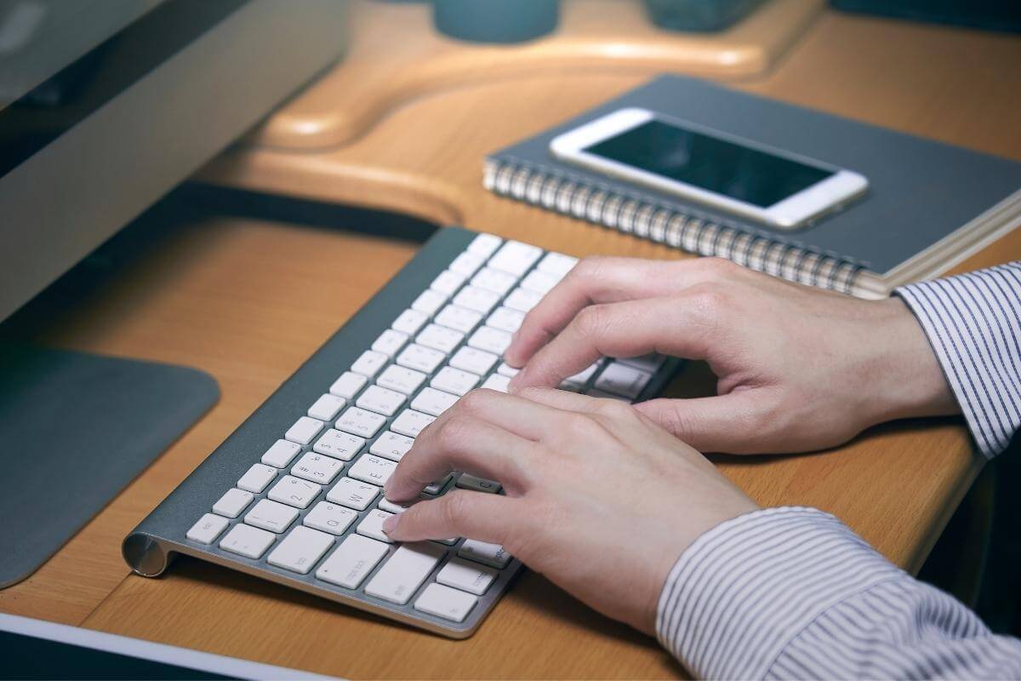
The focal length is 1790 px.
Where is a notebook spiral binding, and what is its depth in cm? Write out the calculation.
Position in the image: (667, 226)
Edges: (483, 170), (853, 281)
Apparent size = √((853 − 483)² + (281 − 170)²) = 386 px
Physical size ≈ 16.0 cm
Depth = focal length × physical size ÷ apparent size = 1790 × 16.0 ÷ 386 = 74.2 cm
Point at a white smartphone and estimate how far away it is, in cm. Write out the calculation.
Position in the image: (709, 167)
Edges: (558, 136), (858, 194)
Apparent size = √((858 − 558)² + (194 − 136)²) = 306 px
Physical size ≈ 13.0 cm
Depth = focal length × physical size ÷ apparent size = 1790 × 13.0 ÷ 306 = 76.0 cm
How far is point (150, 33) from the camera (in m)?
0.706
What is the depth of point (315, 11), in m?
0.848
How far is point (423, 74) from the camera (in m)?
0.885
